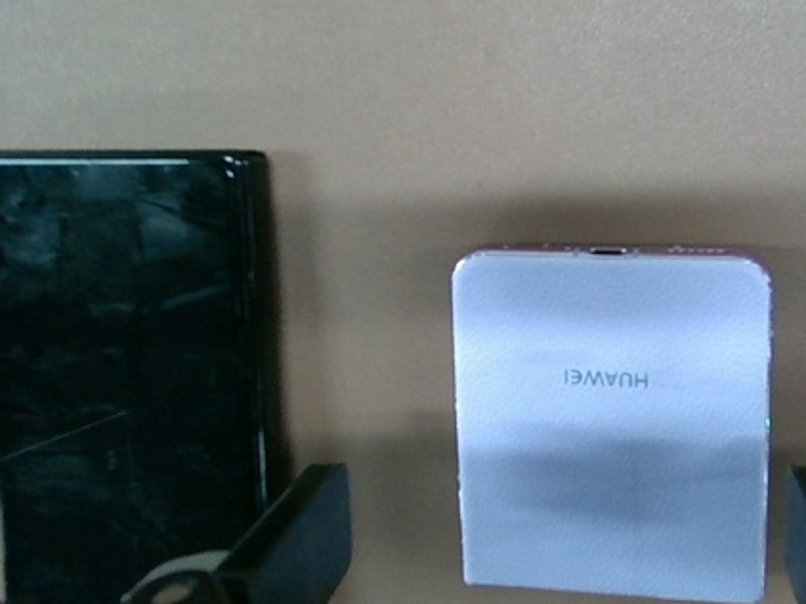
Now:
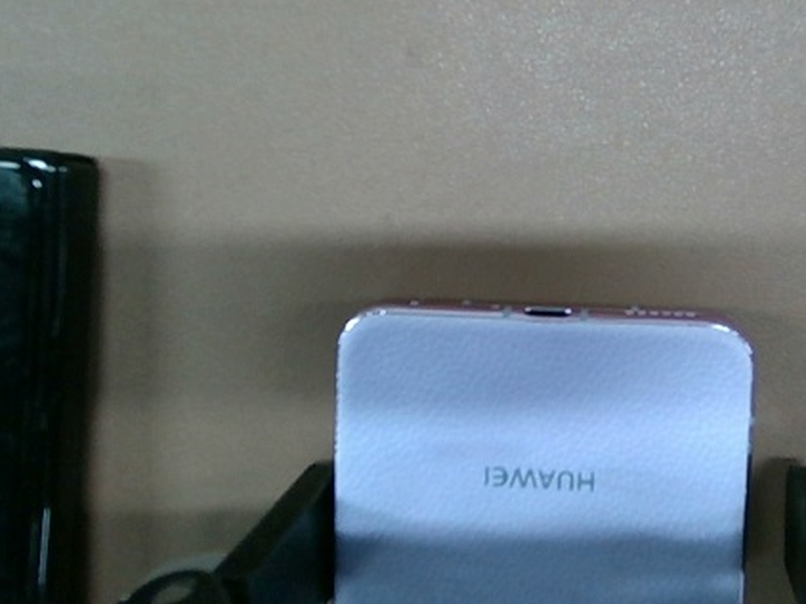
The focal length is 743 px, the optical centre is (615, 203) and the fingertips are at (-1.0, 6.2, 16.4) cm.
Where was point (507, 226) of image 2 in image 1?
[572, 185]
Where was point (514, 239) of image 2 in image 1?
[579, 195]
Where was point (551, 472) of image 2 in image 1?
[615, 373]
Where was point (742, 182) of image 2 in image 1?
[761, 138]
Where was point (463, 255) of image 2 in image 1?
[540, 209]
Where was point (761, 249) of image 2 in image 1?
[779, 193]
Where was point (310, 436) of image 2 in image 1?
[436, 352]
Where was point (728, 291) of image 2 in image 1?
[754, 229]
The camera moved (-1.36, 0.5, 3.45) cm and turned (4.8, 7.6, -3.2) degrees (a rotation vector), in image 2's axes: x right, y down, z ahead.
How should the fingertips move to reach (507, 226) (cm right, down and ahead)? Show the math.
In image 1: (572, 185)
Lens distortion: small
Without the rotation = (572, 185) rotated by (-4.8, -7.6, 3.2) degrees = (471, 242)
Shift in x = 471 - 507 = -36 px
Pixels from centre = 471 - 615 = -144 px
Depth = (focal length * move right - pixels from centre * move ahead) / shift = (743 * (-1.36) - (-144) * 3.45) / (-36) = (-1010.48 - (-496.8)) / (-36) = -513.68 / (-36) = 14.3 cm
Right of the camera = (x - centre x) * depth / focal length = (507 - 615) * 14.3 / 743 = -2.1 cm
Down from the camera = (y - centre y) * depth / focal length = (226 - 203) * 14.3 / 743 = 0.4 cm
From the fingertips = (right, down, depth) - fingertips = (-2.1, 0.4, 14.3) - (-1.0, 6.2, 16.4) = (-1.1, -5.8, -2.1) cm
Is that point where the fingertips would close? no
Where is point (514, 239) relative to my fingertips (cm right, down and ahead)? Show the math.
In image 1: (579, 195)
Lens distortion: small
Without the rotation = (579, 195) rotated by (-4.8, -7.6, 3.2) degrees = (478, 253)
Shift in x = 478 - 514 = -36 px
Pixels from centre = 478 - 615 = -137 px
Depth = (focal length * move right - pixels from centre * move ahead) / shift = (743 * (-1.36) - (-137) * 3.45) / (-36) = (-1010.48 - (-472.65)) / (-36) = -537.83 / (-36) = 14.9 cm
Right of the camera = (x - centre x) * depth / focal length = (514 - 615) * 14.9 / 743 = -2.0 cm
Down from the camera = (y - centre y) * depth / focal length = (239 - 203) * 14.9 / 743 = 0.7 cm
From the fingertips = (right, down, depth) - fingertips = (-2.0, 0.7, 14.9) - (-1.0, 6.2, 16.4) = (-1.0, -5.5, -1.5) cm
Is that point where the fingertips would close? no
